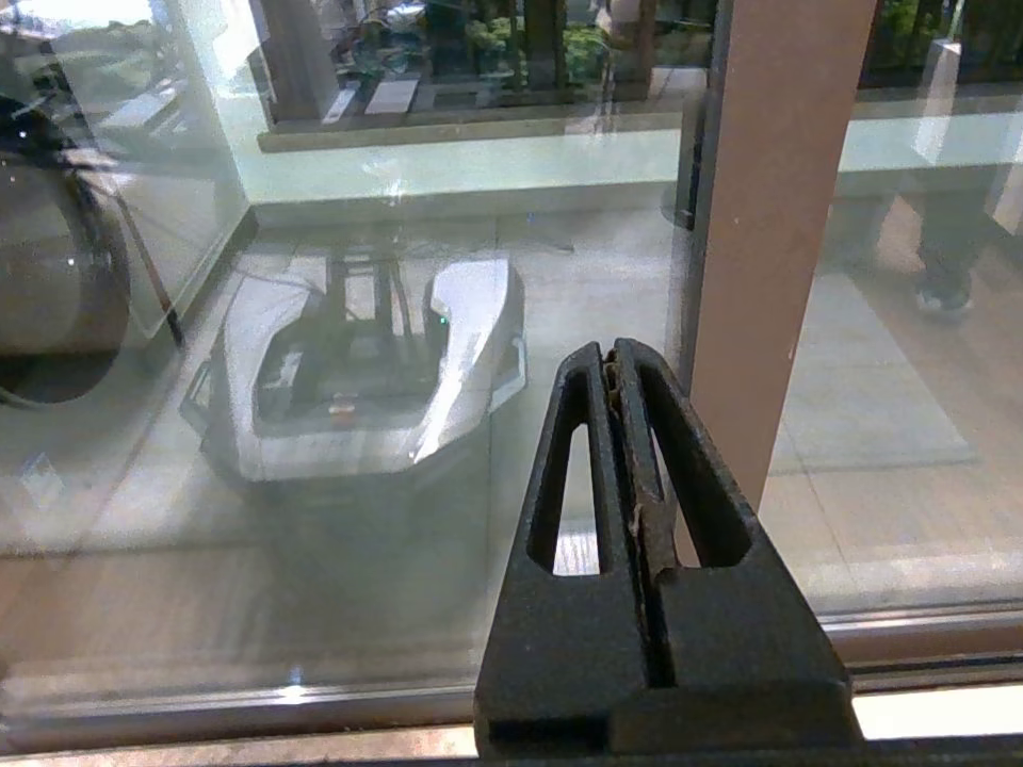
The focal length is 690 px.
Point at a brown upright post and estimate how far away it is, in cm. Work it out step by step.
Pixel: (776, 213)
Edges: (694, 225), (819, 253)
Span in the image = sqrt((819 - 694)^2 + (253 - 225)^2) = 128 px
True span ≈ 10.0 cm
Distance = focal length * true span / span in the image = 690 * 10.0 / 128 = 53.9 cm
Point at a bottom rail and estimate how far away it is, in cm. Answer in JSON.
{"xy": [990, 627], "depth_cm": 120.5}
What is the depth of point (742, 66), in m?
0.437
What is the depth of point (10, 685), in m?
1.050
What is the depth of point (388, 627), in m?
1.065
